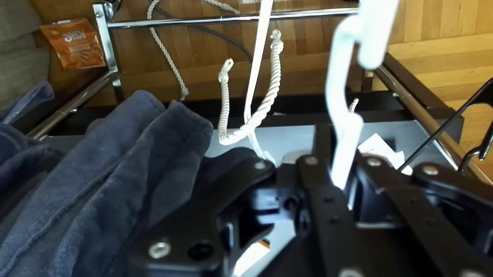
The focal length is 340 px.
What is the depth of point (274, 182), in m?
0.12
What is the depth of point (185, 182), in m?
0.40
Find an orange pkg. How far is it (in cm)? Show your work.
Location: (70, 34)
Endpoints: (66, 20), (78, 68)
Size in the image = √((78 - 66)² + (68 - 20)²) = 49 px
True size ≈ 14.7 cm
Distance from the camera = focal length × true size / size in the image = 340 × 14.7 / 49 = 102.0 cm
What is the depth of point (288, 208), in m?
0.12
